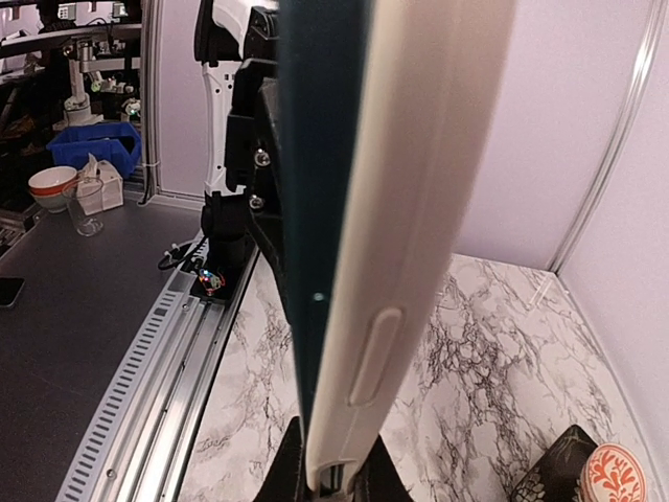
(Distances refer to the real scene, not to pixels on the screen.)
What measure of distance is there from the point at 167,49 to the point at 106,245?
40.8 cm

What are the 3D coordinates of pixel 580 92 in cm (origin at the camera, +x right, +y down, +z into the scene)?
(55.8, -34.2, 60.2)

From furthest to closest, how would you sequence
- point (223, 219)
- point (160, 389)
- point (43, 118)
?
point (43, 118)
point (223, 219)
point (160, 389)

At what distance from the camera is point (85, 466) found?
0.933 ft

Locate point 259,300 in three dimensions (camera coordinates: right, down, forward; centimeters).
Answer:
(-10.4, 8.2, 55.9)

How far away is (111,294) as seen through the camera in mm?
503

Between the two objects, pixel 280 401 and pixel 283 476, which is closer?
pixel 283 476

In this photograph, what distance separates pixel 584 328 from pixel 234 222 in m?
0.73

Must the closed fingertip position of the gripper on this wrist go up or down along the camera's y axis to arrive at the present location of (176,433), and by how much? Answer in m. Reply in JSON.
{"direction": "down", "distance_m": 0.160}

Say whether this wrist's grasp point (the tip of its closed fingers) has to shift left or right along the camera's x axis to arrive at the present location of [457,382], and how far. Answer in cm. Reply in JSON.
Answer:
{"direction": "right", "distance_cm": 19.2}

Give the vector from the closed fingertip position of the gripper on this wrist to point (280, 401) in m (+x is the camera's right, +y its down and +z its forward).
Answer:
(-0.057, 0.137, 0.324)

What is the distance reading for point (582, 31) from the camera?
1.731ft

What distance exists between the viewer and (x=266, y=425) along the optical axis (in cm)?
38.6

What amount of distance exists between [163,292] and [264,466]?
31.9cm

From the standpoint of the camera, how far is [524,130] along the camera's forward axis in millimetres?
663

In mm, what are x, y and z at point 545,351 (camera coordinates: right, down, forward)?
(399, 188, 555)

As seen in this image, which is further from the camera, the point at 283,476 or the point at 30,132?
the point at 30,132

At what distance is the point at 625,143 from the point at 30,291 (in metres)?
1.24

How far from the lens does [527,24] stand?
0.54 meters

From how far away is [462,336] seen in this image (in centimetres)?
56.3

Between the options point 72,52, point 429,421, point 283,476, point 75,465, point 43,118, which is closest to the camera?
point 283,476

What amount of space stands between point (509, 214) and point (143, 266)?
0.78m

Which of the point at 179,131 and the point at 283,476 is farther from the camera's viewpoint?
the point at 179,131

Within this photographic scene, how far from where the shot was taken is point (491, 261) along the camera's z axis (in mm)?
775

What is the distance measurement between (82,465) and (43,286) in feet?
1.10

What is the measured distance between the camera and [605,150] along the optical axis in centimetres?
66.4

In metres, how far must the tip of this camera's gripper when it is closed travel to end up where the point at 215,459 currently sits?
0.33
